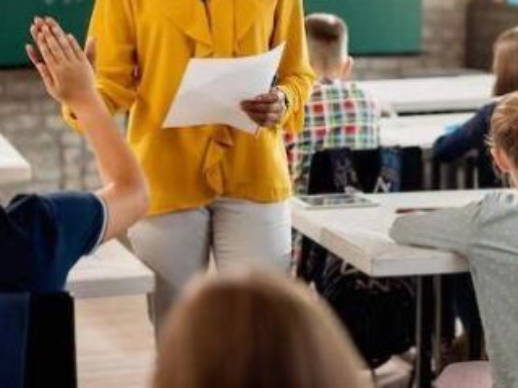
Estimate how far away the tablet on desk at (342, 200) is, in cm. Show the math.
Opposite edges: (299, 201), (374, 200)
Real span ~ 18.6 cm
Span in pixels = sqrt((374 - 299)**2 + (201 - 200)**2) = 75 px
Focal length ~ 1410 px
Depth = focal length * real span / span in pixels = 1410 * 18.6 / 75 = 349.7 cm
